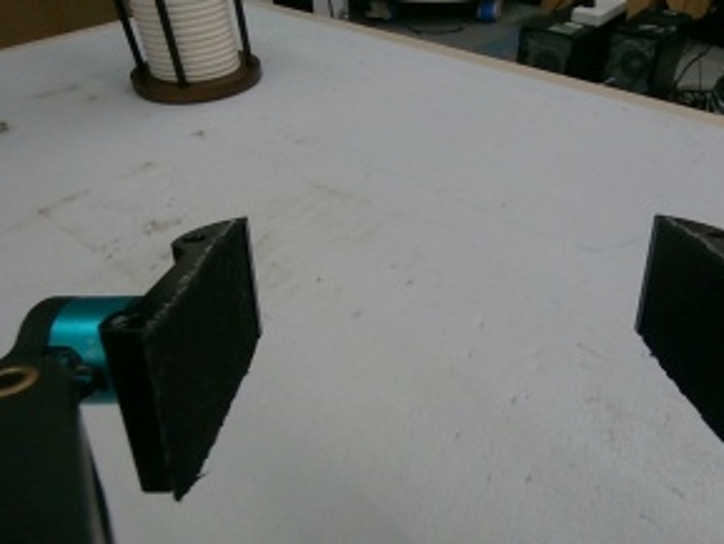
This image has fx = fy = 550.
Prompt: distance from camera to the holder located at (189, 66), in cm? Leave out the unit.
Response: 44

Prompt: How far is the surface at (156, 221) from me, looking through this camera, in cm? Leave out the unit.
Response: 32

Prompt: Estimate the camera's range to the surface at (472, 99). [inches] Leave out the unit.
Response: 17

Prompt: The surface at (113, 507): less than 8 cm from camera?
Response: Nope.

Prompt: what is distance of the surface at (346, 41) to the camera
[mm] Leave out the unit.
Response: 554

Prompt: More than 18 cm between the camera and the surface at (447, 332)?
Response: Yep.

